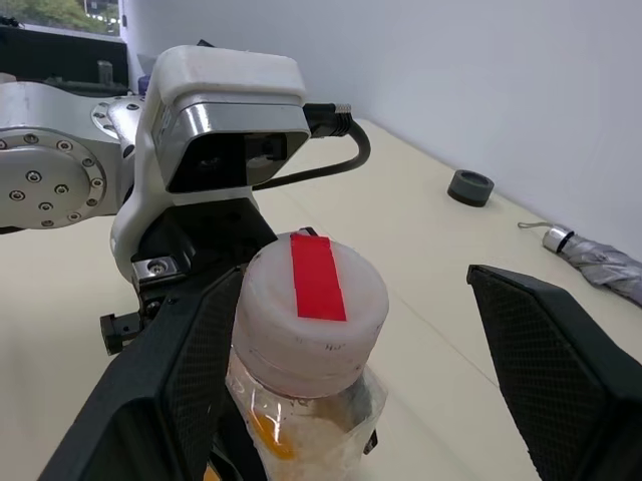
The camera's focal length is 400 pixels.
Operator: How far off is the point at (x=357, y=284) from the point at (x=581, y=461)? I need it in millimetres. Digits only.
Robot: 60
Operator: The point at (x=558, y=217) vs the point at (x=277, y=68): how much deeper into the scene is the first? I need it in millimetres. Digits only.
Robot: 514
Operator: In this image, which is closer: the point at (x=357, y=284) or the point at (x=581, y=461)?
Robot: point at (x=581, y=461)
Operator: Which has the larger depth value, the point at (x=28, y=365) or the point at (x=553, y=341)?
Robot: point at (x=28, y=365)
Operator: The point at (x=501, y=294): less than 110 millimeters from camera? (Y/N)
Robot: Y
Operator: Taking depth into account, what's the distance between the point at (x=501, y=294) and the point at (x=553, y=341)? I need it in millimetres. Digits only.
Robot: 20
